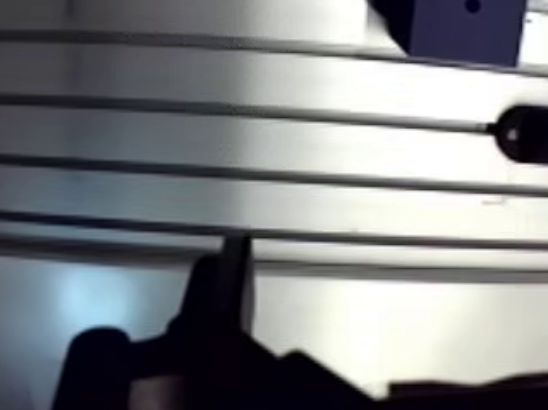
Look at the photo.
Q1. Please tell me the depth of the spot at column 33, row 55 as seen from the camera. Use a full sentence.
A1. The estimated depth of the spot at column 33, row 55 from the camera is 46.3 cm.

Q2. Please report the distance between the lens and the spot at column 450, row 362. Use a full sentence.
A2. The range from the camera to the spot at column 450, row 362 is 57.3 cm.

Q3. I'm trying to figure out if the spot at column 358, row 6 or the spot at column 371, row 273 is closer to the camera. Which? Use a full sentence.
A3. Weighing the spot at column 358, row 6 against the spot at column 371, row 273 for camera distance, the nearer is the spot at column 358, row 6.

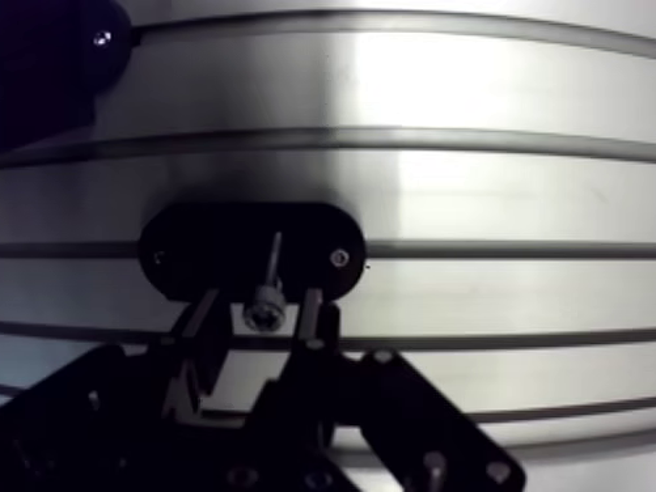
Q4. Please tell me the depth of the spot at column 468, row 50 as seen from the camera. Use a full sentence.
A4. The estimated depth of the spot at column 468, row 50 from the camera is 19.0 cm.

Q5. Please report the distance between the lens and the spot at column 248, row 139. Use a full sentence.
A5. The range from the camera to the spot at column 248, row 139 is 21.6 cm.

Q6. I'm trying to figure out if the spot at column 180, row 79 or the spot at column 55, row 318 is closer to the camera. Which? Use a full sentence.
A6. Weighing the spot at column 180, row 79 against the spot at column 55, row 318 for camera distance, the nearer is the spot at column 180, row 79.

